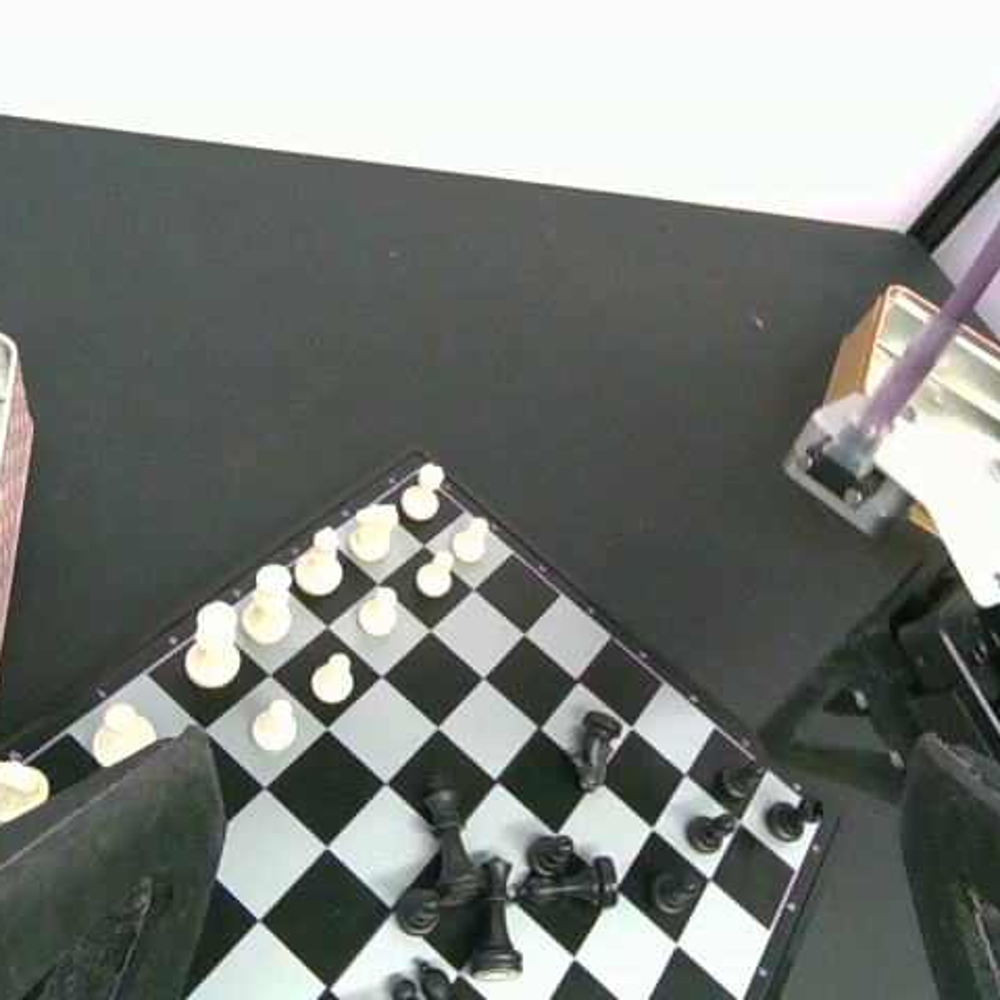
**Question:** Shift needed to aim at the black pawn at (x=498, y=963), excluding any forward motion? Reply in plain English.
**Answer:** 2.3 cm left and 18.9 cm down to line up with the black pawn at (x=498, y=963).

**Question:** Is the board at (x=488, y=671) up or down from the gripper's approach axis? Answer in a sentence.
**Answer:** In the end effector's frame, pointing straight at the board at (x=488, y=671) requires the gripper to move down.

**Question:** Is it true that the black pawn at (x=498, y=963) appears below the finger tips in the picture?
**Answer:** Yes.

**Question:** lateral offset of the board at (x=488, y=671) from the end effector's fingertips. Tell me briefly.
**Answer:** Something like 3.5 cm left.

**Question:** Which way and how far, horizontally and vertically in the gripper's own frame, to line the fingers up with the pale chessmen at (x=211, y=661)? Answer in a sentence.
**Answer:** The in-plane displacement from the gripper axis to the pale chessmen at (x=211, y=661) amounts to 13.4 cm left and 11.4 cm down.

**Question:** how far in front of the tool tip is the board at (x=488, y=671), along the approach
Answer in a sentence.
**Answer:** That'd be 22.1 cm.

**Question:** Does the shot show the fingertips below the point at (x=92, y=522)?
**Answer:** Yes.

